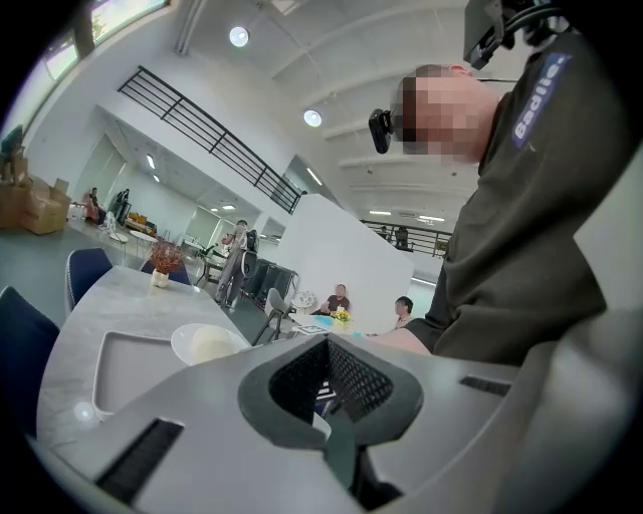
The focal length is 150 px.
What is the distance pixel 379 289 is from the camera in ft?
8.83

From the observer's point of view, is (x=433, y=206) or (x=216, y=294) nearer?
(x=216, y=294)

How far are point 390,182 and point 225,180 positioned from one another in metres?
5.47

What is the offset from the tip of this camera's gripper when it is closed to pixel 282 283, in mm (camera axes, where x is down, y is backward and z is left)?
(505, -3157, 925)

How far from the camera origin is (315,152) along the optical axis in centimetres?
478.7

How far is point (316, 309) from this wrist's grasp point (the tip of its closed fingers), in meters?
3.21

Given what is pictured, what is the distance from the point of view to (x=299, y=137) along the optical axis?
13.790 ft

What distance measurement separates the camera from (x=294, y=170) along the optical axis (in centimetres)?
483.3

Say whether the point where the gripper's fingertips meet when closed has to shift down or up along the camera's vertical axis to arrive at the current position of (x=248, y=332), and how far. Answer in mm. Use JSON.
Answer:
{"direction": "down", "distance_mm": 1026}

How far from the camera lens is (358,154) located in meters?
4.79

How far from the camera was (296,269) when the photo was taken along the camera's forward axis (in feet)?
12.40

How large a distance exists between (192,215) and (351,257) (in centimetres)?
628.0

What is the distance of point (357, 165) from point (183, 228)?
23.425ft

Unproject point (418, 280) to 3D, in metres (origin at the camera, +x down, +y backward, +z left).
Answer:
(0.654, -4.044, -2.762)

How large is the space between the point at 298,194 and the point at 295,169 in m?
0.94

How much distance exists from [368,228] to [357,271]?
973mm

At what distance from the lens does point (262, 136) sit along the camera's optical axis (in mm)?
3495

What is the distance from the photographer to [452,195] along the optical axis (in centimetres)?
421.0

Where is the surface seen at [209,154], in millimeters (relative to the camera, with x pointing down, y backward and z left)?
(-2446, -2637, 2685)

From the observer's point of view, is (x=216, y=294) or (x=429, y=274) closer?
(x=216, y=294)

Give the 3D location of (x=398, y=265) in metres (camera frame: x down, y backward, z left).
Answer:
(0.132, -2.653, -1.366)

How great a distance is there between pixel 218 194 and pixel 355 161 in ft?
15.54

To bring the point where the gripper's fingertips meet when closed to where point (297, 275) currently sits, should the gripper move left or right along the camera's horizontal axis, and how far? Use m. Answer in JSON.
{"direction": "left", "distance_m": 0.654}

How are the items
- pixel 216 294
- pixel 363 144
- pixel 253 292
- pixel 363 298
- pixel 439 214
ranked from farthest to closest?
pixel 439 214 > pixel 363 144 > pixel 253 292 > pixel 363 298 > pixel 216 294

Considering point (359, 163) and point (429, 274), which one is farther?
point (359, 163)

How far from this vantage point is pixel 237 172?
10.797ft

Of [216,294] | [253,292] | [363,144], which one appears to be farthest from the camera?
[363,144]
